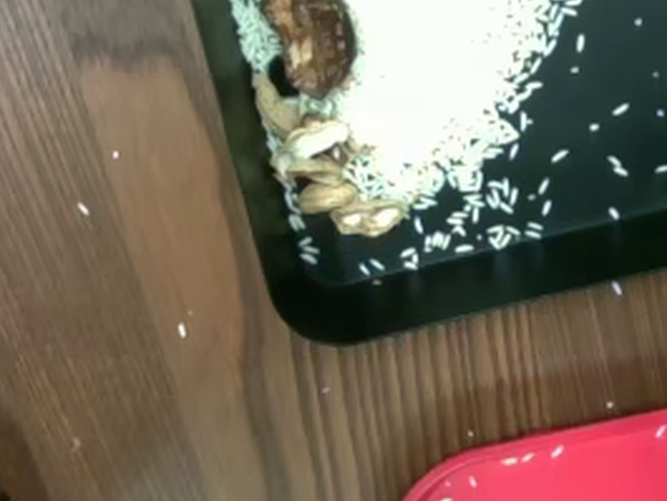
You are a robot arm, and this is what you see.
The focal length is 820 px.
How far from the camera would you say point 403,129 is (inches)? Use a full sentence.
In this image, the depth of point 403,129 is roughly 12.5 inches.
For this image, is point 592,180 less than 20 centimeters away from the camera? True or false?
false
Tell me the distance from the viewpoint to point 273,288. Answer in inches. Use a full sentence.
The z-distance from the camera to point 273,288 is 12.6 inches.
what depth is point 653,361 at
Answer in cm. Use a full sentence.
The camera sees point 653,361 at a depth of 34.9 centimeters.
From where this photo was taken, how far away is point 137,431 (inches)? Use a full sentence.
From the lens, point 137,431 is about 14.0 inches away.
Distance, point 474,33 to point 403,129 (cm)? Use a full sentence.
Measured point to point, point 474,33 and point 403,129 are 4.6 centimeters apart.
